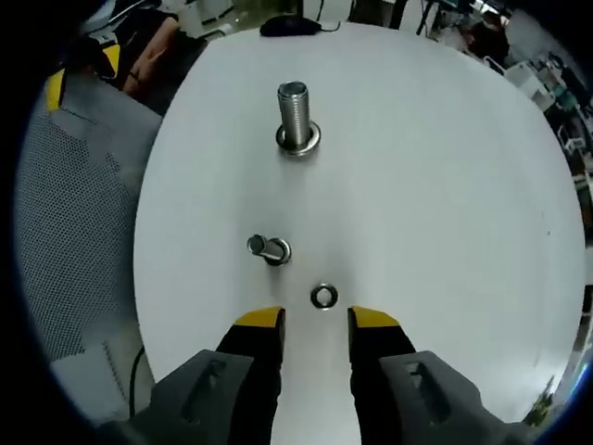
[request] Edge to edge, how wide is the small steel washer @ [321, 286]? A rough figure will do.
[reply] 0.02 meters
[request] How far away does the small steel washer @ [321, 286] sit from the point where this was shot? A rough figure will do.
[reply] 0.14 meters
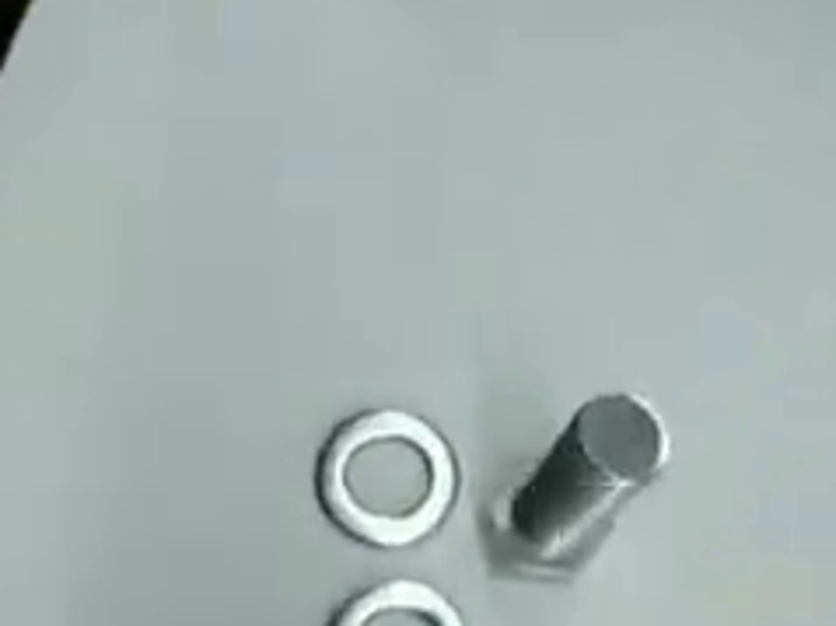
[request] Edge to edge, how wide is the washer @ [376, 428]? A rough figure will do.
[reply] 0.04 meters
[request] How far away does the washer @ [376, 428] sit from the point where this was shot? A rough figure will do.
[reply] 0.19 meters
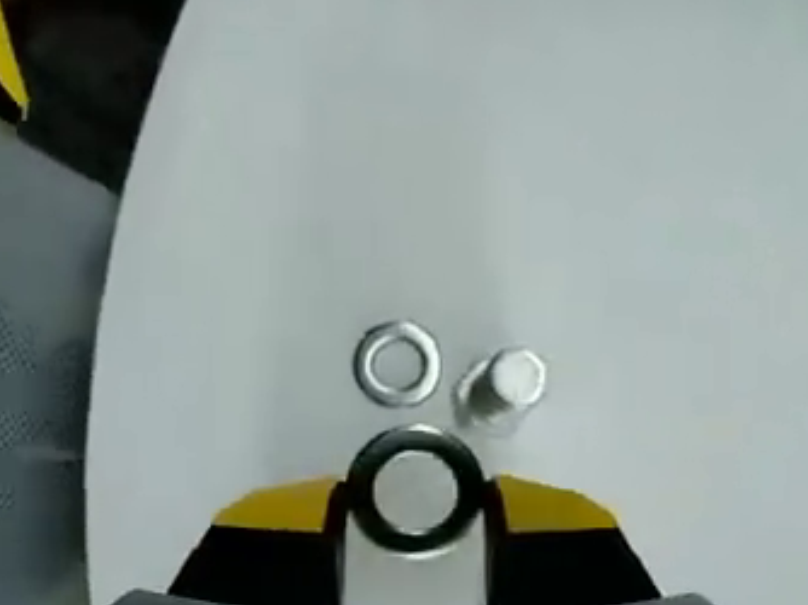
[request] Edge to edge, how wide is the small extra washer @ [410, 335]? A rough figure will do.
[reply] 0.04 meters
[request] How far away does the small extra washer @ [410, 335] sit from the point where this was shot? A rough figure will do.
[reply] 0.22 meters
